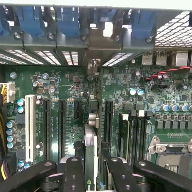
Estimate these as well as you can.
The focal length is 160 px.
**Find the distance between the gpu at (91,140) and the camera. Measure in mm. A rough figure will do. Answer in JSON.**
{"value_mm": 136}

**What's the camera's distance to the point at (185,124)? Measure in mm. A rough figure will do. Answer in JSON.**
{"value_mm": 220}

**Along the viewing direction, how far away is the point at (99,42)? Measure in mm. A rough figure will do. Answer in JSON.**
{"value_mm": 100}

